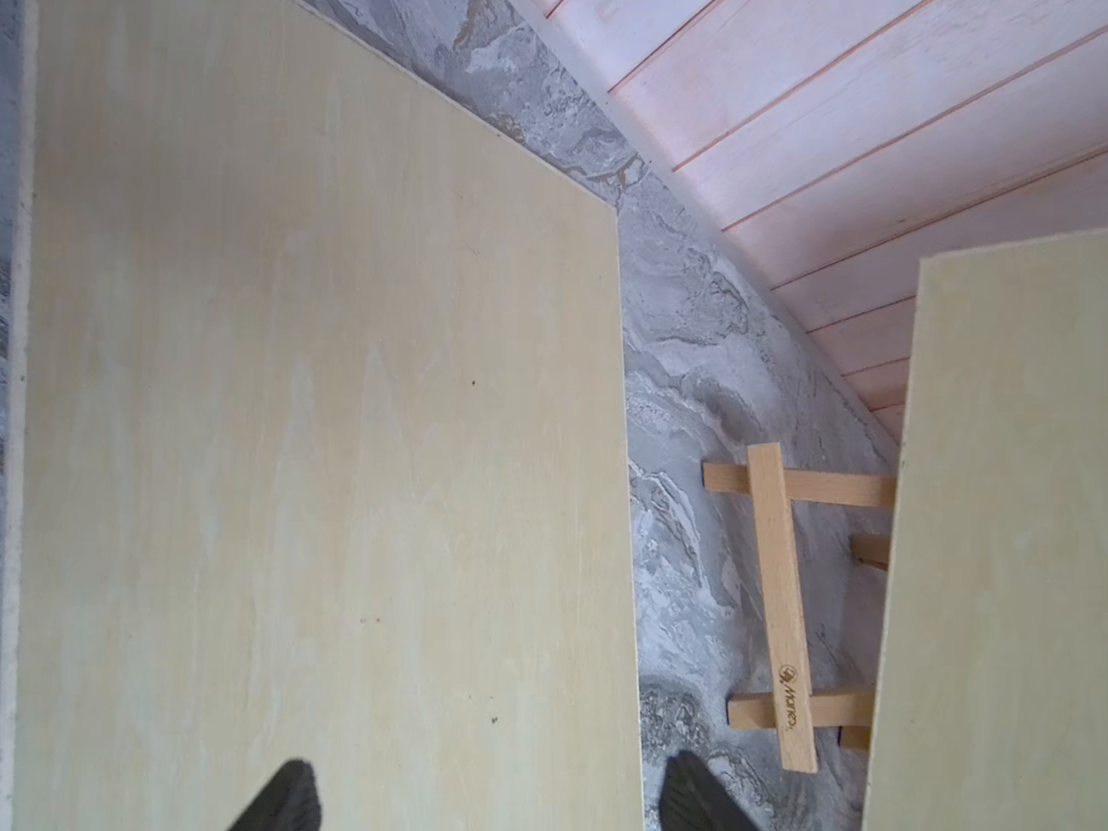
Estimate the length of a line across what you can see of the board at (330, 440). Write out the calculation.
Real size ≈ 26.3 cm
Edge pixels: (10, 442), (624, 439)
Size in the image = √((624 - 10)² + (442 - 439)²) = 614 px
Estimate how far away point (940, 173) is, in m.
0.380
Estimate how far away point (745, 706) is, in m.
0.395
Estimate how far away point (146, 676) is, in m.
0.163
